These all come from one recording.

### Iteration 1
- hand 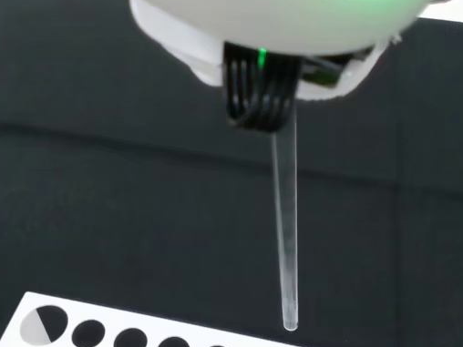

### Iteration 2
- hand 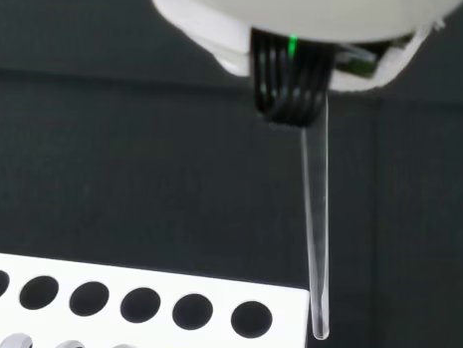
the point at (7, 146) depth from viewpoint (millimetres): 535
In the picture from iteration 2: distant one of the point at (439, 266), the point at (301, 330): point at (439, 266)
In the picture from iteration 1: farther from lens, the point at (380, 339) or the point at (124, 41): point at (124, 41)
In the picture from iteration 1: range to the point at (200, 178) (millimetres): 583
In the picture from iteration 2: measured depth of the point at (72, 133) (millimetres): 540
